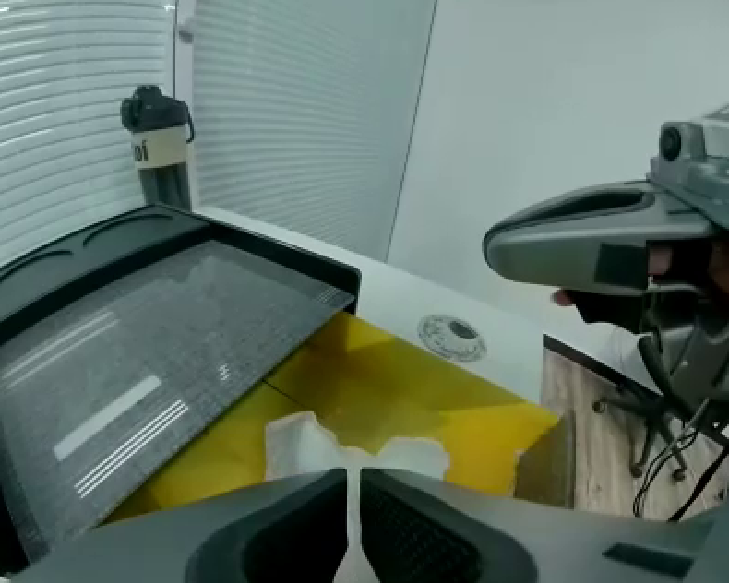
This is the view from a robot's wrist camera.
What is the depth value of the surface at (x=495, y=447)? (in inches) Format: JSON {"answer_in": 5.6}
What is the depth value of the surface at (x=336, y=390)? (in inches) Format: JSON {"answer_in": 6.8}
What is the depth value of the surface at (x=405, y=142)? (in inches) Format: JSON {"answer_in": 46.2}
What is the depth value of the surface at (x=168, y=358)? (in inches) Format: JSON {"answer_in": 4.2}
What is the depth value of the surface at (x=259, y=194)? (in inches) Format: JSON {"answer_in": 24.4}
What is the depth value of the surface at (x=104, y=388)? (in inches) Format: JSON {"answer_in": 3.4}
